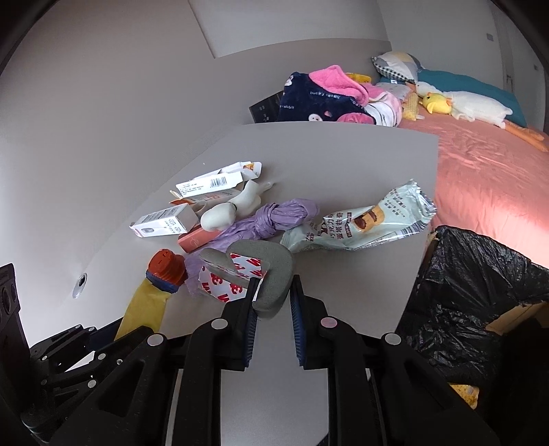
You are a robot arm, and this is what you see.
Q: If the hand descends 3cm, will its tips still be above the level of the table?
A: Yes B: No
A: A
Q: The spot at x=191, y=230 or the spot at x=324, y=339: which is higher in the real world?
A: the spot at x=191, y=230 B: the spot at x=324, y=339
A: B
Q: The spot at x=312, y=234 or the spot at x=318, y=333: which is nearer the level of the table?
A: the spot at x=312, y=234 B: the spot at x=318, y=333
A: A
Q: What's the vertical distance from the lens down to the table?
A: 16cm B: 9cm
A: A
